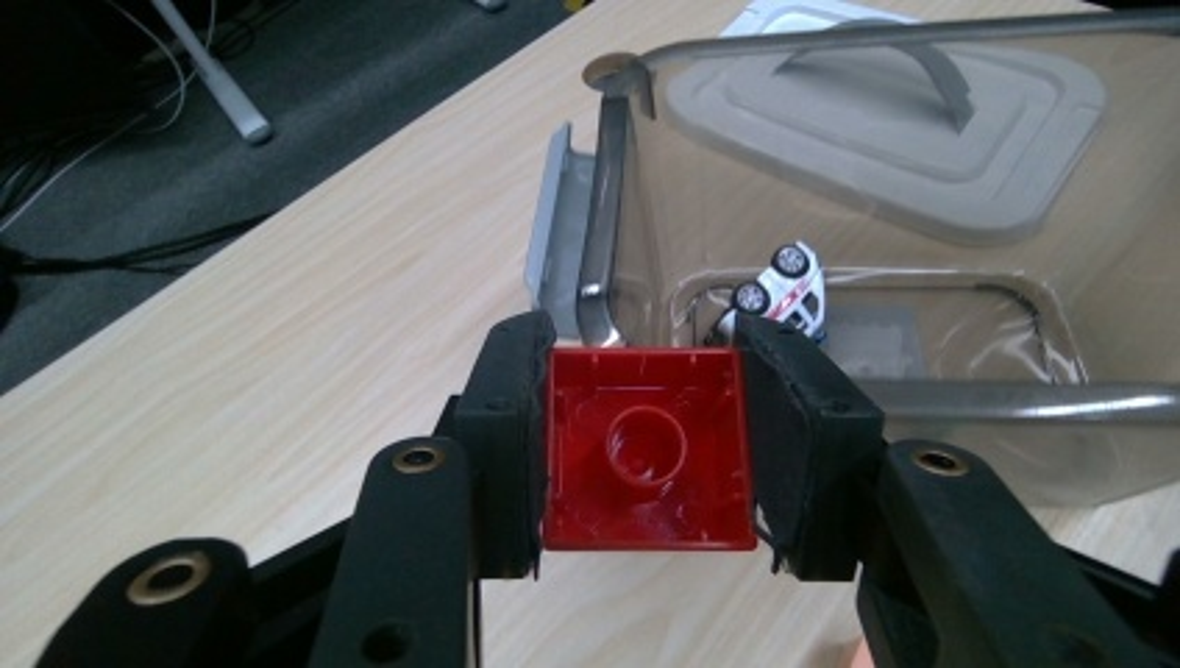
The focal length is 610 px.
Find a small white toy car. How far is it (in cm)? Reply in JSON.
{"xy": [780, 299], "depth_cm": 27.6}
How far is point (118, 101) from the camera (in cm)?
164.1
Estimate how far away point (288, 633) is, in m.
0.06
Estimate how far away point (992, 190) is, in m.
0.30
